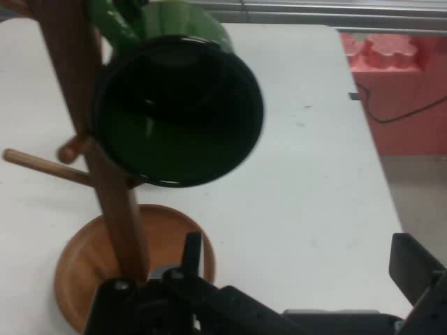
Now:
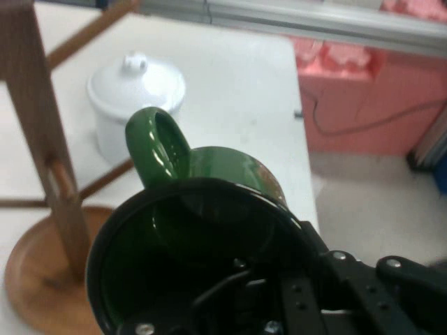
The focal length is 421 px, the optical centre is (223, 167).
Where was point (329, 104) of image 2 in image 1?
[378, 102]
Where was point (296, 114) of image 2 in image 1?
[352, 96]
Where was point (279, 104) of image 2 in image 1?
[332, 87]
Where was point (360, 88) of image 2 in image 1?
[409, 81]
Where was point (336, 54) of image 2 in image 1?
[380, 49]
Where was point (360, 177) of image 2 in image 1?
[419, 177]
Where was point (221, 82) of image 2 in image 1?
[269, 72]
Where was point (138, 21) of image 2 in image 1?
hidden
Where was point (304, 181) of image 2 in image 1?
[371, 158]
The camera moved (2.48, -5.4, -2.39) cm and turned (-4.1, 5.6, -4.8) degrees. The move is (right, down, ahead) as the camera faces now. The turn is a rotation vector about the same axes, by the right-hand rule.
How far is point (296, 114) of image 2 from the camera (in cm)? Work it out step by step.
Match in image 1: (352, 96)
Lens distortion: small
Corrected for the turn = (352, 96) rotated by (4.1, -5.6, 4.8) degrees = (316, 76)
Disparity in y = 76 - 114 = -38 px
Pixels from centre = 76 - 167 = -91 px
Depth = (focal length · move down - pixels from centre · move ahead) / disparity = (421 · (-5.4) - (-91) · (-2.39)) / (-38) = (-2273.4 - 217.49) / (-38) = -2490.89 / (-38) = 65.5 cm
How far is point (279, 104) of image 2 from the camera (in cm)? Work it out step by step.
Match in image 1: (332, 87)
Lens distortion: small
Corrected for the turn = (332, 87) rotated by (4.1, -5.6, 4.8) degrees = (298, 65)
Disparity in y = 65 - 104 = -39 px
Pixels from centre = 65 - 167 = -102 px
Depth = (focal length · move down - pixels from centre · move ahead) / disparity = (421 · (-5.4) - (-102) · (-2.39)) / (-39) = (-2273.4 - 243.78) / (-39) = -2517.18 / (-39) = 64.5 cm
